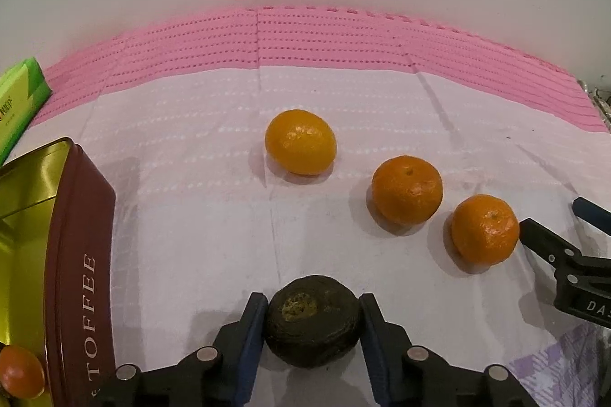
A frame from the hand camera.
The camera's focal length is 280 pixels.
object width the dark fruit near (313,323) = 3.9 centimeters.
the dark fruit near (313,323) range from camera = 9.9 centimeters.
